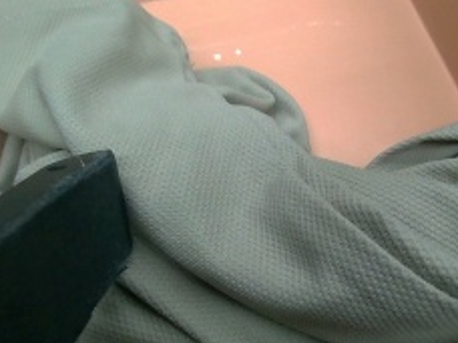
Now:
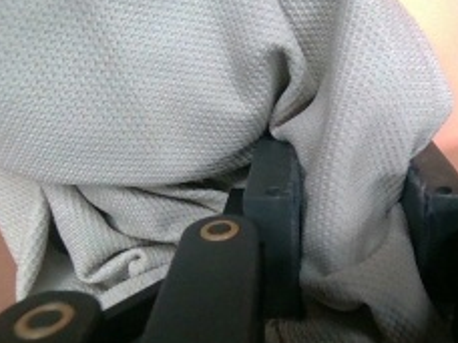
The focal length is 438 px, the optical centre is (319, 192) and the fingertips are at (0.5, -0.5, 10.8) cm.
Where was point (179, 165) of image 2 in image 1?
[212, 177]
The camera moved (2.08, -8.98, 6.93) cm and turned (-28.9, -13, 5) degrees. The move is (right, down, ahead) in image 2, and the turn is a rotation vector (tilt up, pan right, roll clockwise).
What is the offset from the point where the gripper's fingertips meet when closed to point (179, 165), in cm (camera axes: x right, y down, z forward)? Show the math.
Match in image 1: (212, 177)
Lens distortion: small
With the camera's turn undone = (212, 177) rotated by (28.9, 13, -5) degrees = (295, -59)
Shift in y = -59 - 165 = -224 px
Pixels from centre = -59 - 192 = -251 px
Depth = (focal length × move down - pixels from centre × move ahead) / shift = (438 × (-8.98) - (-251) × 6.93) / (-224) = (-3933.24 - (-1739.43)) / (-224) = -2193.81 / (-224) = 9.8 cm
Right of the camera = (x - centre x) × depth / focal length = (179 - 319) × 9.8 / 438 = -3.1 cm
Down from the camera = (y - centre y) × depth / focal length = (165 - 192) × 9.8 / 438 = -0.6 cm
From the fingertips = (right, down, depth) - fingertips = (-3.1, -0.6, 9.8) - (0.5, -0.5, 10.8) = (-3.6, -0.1, -1.0) cm
If I closed now, would that point be between the fingertips? maybe
